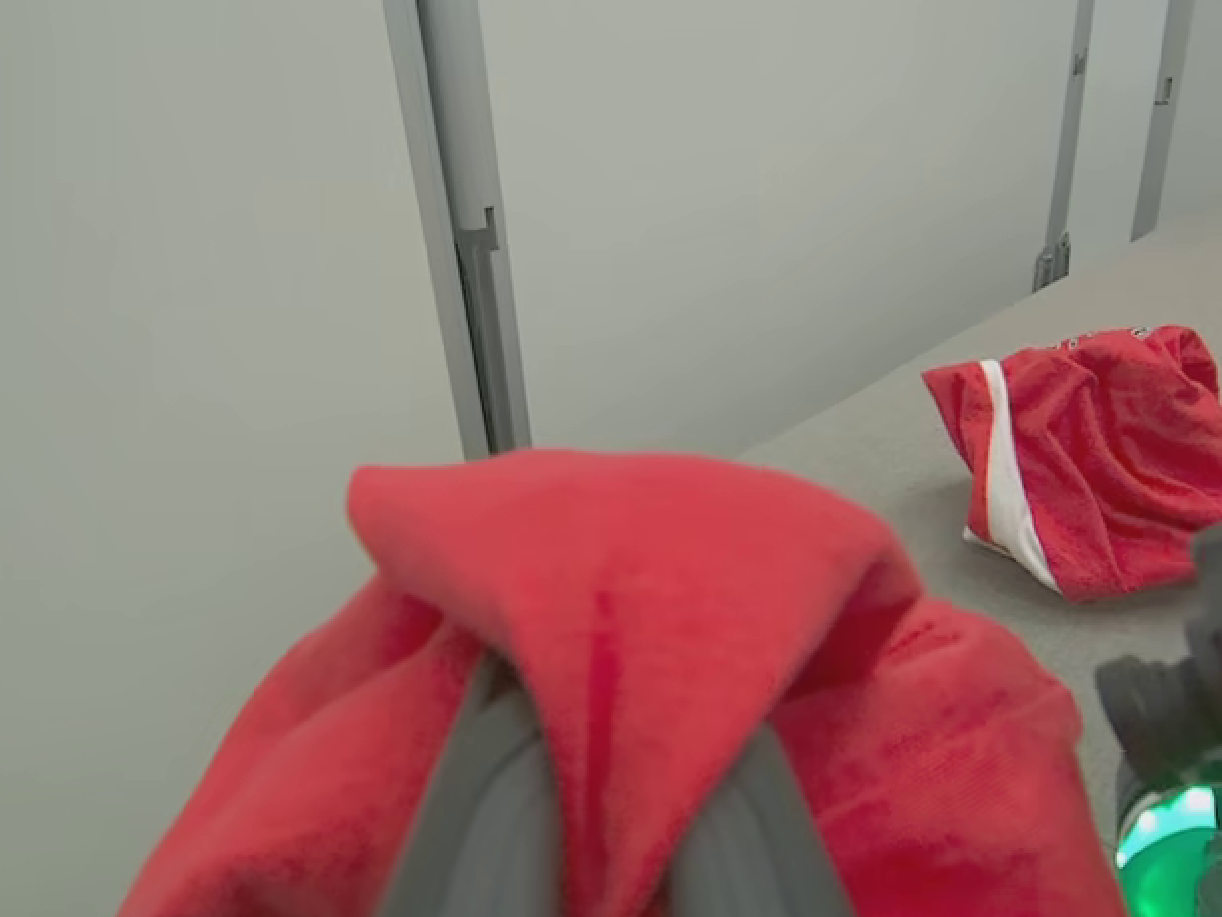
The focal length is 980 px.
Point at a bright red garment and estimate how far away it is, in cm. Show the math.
Location: (1115, 461)
Endpoints: (1101, 334), (1165, 582)
Size in the image = √((1165 - 1101)² + (582 - 334)²) = 256 px
True size ≈ 12.3 cm
Depth = focal length × true size / size in the image = 980 × 12.3 / 256 = 47.1 cm
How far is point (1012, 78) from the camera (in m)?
1.290
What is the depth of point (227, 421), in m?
0.664
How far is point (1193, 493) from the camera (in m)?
0.466
